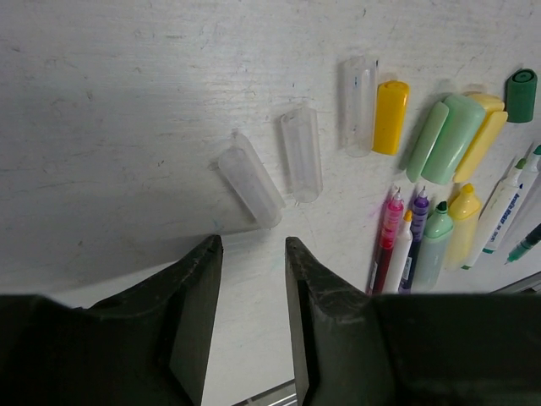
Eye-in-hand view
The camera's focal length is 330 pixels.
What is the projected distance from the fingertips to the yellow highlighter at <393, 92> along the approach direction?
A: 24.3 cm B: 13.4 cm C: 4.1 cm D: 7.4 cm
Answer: C
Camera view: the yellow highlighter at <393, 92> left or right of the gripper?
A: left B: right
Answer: B
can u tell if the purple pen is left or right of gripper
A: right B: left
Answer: A
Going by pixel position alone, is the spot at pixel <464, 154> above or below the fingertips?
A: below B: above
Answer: B
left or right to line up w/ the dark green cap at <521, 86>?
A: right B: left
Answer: A
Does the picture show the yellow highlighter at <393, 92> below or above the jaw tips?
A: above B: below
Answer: A
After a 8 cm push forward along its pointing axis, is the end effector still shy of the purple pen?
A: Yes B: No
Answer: B
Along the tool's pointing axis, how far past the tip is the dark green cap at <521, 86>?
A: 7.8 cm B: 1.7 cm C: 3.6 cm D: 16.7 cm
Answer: A
